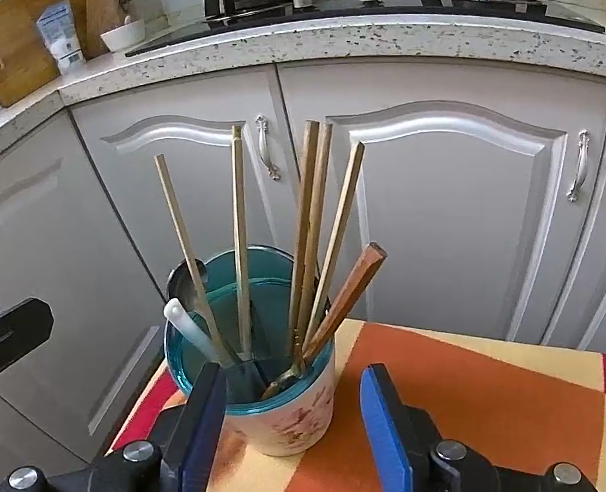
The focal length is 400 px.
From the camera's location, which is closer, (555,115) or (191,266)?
(191,266)

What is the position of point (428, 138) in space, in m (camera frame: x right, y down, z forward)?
(0.164, -0.143, 0.491)

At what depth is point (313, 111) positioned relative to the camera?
20.47 inches

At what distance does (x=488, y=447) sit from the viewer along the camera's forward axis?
274mm

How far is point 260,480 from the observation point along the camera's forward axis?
289mm

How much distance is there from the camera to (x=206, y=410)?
0.323ft

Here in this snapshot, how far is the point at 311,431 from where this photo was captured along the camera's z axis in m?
0.281

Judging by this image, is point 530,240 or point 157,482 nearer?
point 157,482

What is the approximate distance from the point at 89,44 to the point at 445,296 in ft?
3.486

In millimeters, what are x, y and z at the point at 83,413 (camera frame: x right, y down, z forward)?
(-493, 370, 738)

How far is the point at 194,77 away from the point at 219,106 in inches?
2.35

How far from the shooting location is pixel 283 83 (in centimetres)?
50.5

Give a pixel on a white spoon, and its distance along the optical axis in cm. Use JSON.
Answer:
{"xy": [190, 330], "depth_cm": 27.2}

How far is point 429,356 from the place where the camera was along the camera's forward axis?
35.5 centimetres

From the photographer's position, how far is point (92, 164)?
28.73 inches

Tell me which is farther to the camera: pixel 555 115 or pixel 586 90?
pixel 555 115

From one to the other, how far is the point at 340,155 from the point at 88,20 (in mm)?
834

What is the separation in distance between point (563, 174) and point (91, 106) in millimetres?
771
